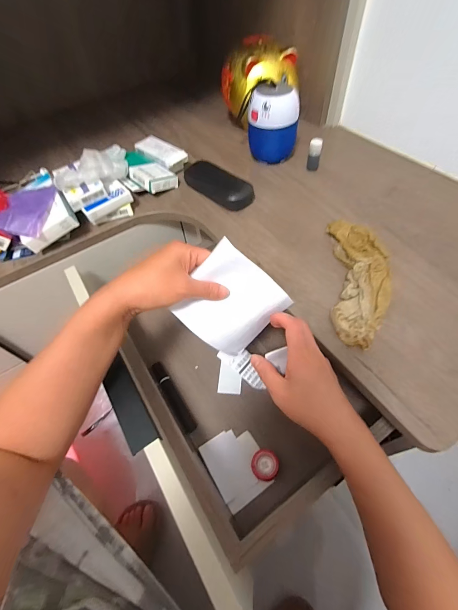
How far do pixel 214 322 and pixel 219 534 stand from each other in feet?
0.75

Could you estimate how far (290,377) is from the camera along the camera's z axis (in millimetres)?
310

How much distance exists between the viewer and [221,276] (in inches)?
12.67

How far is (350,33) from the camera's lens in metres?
0.51

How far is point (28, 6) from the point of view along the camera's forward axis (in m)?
0.67

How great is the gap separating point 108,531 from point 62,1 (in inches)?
42.96

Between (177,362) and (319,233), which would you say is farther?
(177,362)

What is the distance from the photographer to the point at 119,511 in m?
0.63

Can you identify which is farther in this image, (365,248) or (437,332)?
(365,248)

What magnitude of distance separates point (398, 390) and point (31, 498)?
0.37 meters

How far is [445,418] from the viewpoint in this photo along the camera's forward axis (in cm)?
28.5

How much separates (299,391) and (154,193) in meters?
0.42

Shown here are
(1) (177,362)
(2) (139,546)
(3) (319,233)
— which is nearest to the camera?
(3) (319,233)

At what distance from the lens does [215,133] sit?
0.65 meters

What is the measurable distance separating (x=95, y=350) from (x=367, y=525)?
1.075 feet

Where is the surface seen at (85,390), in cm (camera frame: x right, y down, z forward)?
(-15.1, 9.0, 29.9)

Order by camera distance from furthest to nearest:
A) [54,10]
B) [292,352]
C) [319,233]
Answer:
[54,10] > [319,233] > [292,352]

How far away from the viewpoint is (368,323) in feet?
1.13

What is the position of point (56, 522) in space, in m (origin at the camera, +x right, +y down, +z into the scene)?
(-0.183, 0.231, 0.303)

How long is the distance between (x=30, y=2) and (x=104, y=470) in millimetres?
1107

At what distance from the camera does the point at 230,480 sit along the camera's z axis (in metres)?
0.41

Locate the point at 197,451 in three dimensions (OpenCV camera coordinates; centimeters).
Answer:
(-4.7, 21.4, 41.7)

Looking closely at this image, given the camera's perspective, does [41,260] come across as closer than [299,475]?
No
